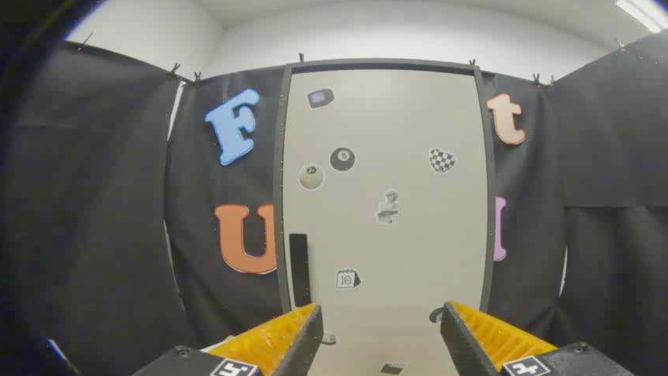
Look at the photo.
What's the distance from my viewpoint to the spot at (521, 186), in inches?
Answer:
Its depth is about 34.8 inches.
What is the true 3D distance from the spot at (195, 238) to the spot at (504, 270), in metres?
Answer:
Approximately 1.396 metres.
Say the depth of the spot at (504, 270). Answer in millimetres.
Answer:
That's 880 millimetres.
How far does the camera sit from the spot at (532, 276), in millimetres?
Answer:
The spot at (532, 276) sits about 806 millimetres away.
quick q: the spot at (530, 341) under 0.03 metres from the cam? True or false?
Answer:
false
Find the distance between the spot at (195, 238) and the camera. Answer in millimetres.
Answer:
Looks like 985 millimetres.
